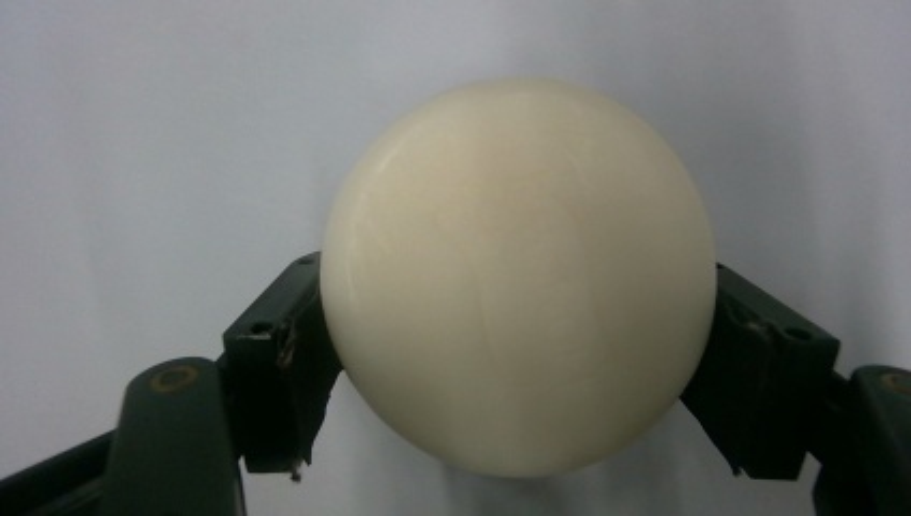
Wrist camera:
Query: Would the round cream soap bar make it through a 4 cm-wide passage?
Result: Nope.
